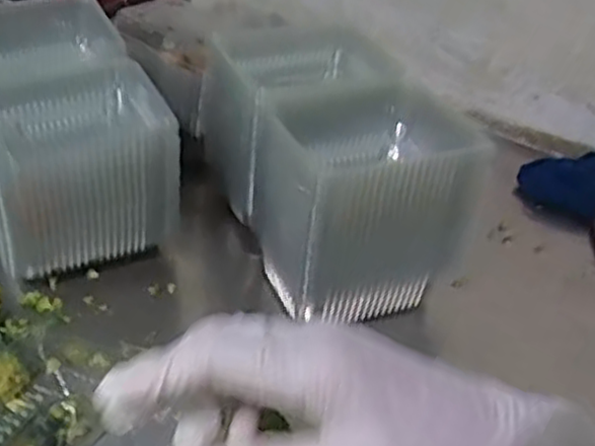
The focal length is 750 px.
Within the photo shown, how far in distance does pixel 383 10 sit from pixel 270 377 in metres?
0.866

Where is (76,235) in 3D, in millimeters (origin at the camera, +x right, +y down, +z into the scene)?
(-218, 13, 732)

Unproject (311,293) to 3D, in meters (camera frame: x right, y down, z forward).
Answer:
(0.012, 0.062, 0.666)

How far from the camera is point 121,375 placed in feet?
0.961

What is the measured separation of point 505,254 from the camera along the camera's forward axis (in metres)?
0.837

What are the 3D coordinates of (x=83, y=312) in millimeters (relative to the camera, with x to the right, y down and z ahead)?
(-204, 86, 710)

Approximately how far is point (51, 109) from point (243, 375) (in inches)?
20.19

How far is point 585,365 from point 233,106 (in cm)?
42.8

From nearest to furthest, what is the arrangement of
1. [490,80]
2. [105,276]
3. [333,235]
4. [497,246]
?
1. [333,235]
2. [105,276]
3. [497,246]
4. [490,80]

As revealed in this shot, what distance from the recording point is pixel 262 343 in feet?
0.941

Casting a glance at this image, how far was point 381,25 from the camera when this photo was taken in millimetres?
1072

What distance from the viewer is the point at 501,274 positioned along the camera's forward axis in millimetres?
813

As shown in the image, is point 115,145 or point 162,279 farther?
point 162,279

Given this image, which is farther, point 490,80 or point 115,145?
point 490,80

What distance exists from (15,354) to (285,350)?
15.99 inches

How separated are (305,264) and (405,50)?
519 mm

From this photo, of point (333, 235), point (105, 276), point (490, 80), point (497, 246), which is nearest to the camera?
point (333, 235)

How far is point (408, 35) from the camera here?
3.464ft

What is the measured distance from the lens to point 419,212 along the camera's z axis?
0.663 metres

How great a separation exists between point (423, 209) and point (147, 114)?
0.936 feet

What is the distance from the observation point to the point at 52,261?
73.2 centimetres

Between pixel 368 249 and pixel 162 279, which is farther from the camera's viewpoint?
pixel 162 279

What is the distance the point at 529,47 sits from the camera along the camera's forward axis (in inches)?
37.64
